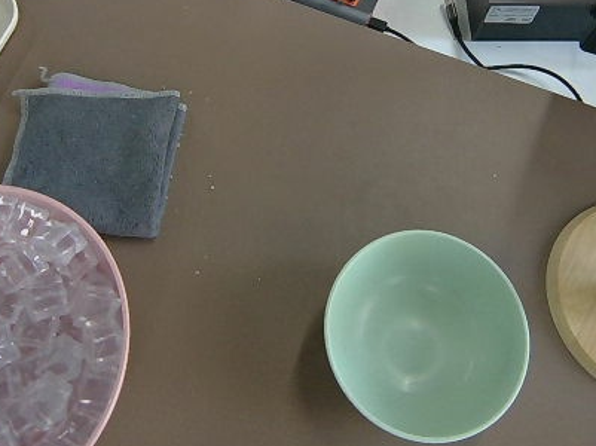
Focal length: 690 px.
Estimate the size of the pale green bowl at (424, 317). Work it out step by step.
Actual span: about 13.3 cm
Edges: (426, 231), (426, 442)
Span in pixels = 442 - 231 = 211 px
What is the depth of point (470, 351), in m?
0.477
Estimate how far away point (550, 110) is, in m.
0.588
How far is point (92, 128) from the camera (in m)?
0.551
